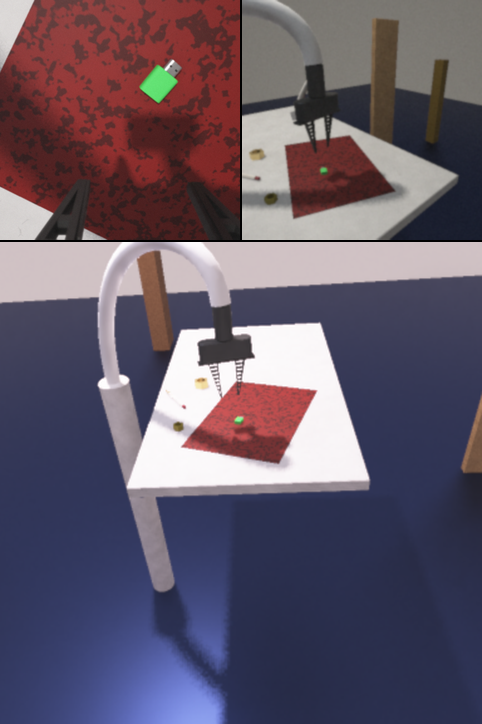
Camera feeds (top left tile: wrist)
Find the real distance, not the image one, between point (177,216) and the plug seen at (161,80).
A: 6 cm
B: 13 cm
Answer: B
Find the real distance, not the image one, between point (2,230) and point (92,145).
A: 40 cm
B: 22 cm
C: 12 cm
D: 72 cm
Answer: C
Find the real distance, not the image one, between point (226,144) and point (16,125).
A: 16 cm
B: 27 cm
C: 45 cm
Answer: A
Find the real distance, not the image one, between point (84,47) and point (23,195).
A: 13 cm
B: 4 cm
C: 7 cm
D: 25 cm
Answer: A
Is point (23,195) more distant from the camera than 45 cm?
A: No
B: Yes
Answer: A
how far away is the plug seen at (161,80) from the camera in this shot
A: 26 cm
B: 16 cm
Answer: B
is point (84,47) more distant from the lens than point (226,144)
A: Yes
B: No
Answer: B
I'm trying to figure out if point (177,216) or point (16,125) is closer to the camera. Which?
A: point (16,125)
B: point (177,216)
Answer: A
